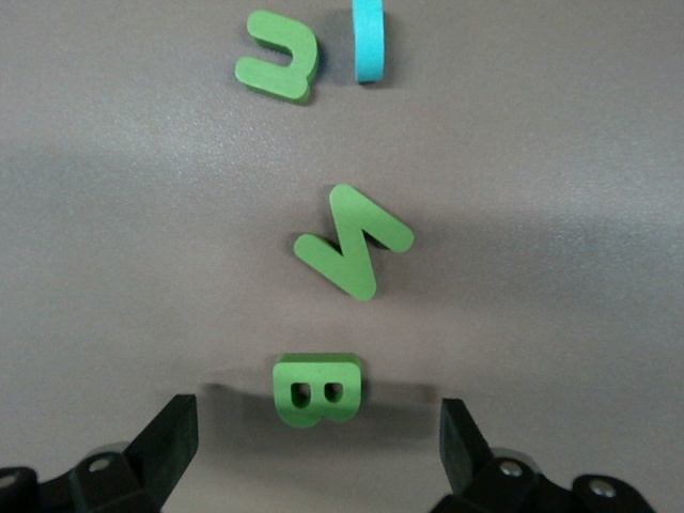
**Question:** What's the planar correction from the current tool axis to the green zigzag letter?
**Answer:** 0.5 inches right, then 2.6 inches up

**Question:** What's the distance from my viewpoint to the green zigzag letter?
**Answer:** Approximately 5.4 inches

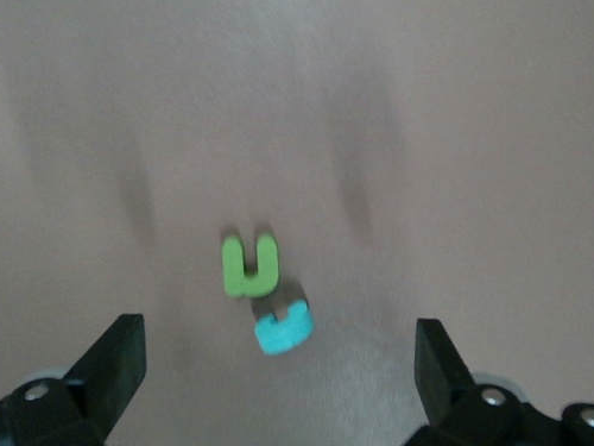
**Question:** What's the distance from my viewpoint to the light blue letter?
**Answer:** Approximately 7.2 inches

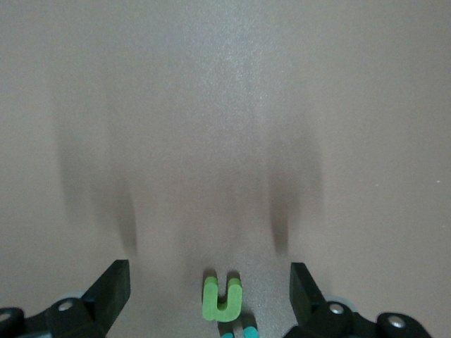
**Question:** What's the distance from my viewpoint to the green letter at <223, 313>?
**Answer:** Approximately 6.4 inches

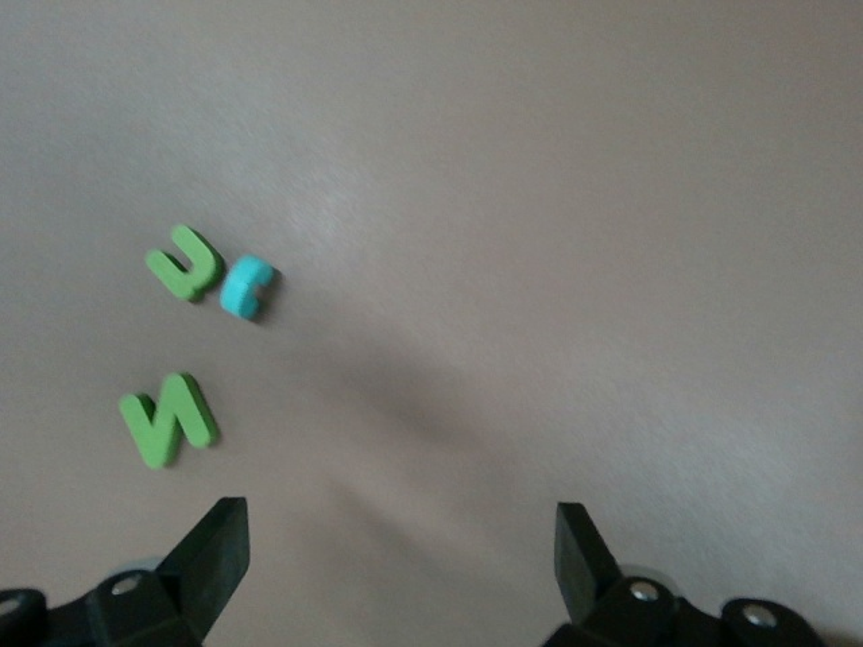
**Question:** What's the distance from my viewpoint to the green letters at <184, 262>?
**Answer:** Approximately 8.5 inches

